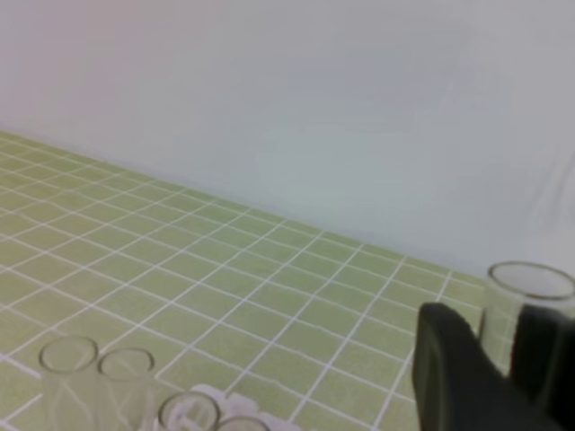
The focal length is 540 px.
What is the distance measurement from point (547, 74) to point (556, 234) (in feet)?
0.504

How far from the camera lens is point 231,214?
0.647 meters

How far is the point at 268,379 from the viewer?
0.389 meters

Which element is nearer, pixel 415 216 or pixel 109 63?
pixel 415 216

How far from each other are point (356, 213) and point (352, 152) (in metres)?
0.072

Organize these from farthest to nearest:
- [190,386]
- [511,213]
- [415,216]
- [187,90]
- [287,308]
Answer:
[187,90] → [415,216] → [511,213] → [287,308] → [190,386]

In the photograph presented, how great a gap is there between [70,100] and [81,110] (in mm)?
22

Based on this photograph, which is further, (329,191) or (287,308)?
(329,191)

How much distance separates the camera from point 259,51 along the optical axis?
0.597 meters

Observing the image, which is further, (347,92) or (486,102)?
(347,92)

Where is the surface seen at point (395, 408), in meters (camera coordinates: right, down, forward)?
(0.082, 0.123, 0.381)

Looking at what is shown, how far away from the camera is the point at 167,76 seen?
666mm

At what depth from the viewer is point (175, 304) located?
0.457 m

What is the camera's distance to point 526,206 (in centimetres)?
53.4

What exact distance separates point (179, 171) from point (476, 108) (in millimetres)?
369

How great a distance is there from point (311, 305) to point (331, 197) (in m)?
0.175

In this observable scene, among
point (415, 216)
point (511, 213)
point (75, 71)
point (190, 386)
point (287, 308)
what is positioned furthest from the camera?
point (75, 71)

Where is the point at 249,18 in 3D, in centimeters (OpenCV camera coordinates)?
(-3.0, -22.7, 58.8)

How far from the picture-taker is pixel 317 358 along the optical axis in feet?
1.376

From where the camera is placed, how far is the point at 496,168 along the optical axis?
1.747ft

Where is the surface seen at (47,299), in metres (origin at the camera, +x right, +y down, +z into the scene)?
(-0.183, 0.055, 0.437)

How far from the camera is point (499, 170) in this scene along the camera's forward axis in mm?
532

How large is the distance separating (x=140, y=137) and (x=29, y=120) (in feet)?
0.681
